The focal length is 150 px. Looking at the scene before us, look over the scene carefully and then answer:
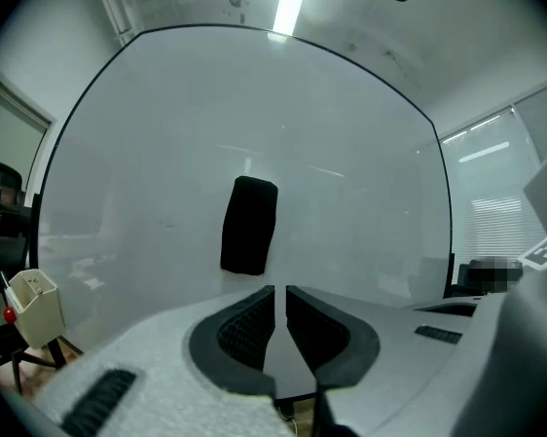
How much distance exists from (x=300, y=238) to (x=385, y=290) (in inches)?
8.05

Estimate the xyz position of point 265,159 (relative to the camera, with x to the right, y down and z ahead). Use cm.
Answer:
(-1.2, -7.9, 18.8)

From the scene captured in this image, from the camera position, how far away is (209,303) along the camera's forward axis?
6.15 inches

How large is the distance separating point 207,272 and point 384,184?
0.323m

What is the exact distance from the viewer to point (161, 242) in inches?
6.06

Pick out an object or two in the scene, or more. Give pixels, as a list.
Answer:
- eraser [248, 225]

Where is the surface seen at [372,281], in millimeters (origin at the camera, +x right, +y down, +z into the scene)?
(165, 108, 207)

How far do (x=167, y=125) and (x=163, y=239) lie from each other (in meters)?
0.160

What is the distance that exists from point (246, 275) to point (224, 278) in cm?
2.7

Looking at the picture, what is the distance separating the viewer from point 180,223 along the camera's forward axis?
0.527 ft

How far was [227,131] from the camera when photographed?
181 millimetres

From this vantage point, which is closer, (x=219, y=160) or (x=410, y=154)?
(x=219, y=160)

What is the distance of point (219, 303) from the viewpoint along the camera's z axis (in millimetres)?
158

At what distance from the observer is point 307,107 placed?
0.692ft

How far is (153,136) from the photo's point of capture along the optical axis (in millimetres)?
160

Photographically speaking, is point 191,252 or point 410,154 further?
point 410,154

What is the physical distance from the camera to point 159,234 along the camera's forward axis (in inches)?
6.07
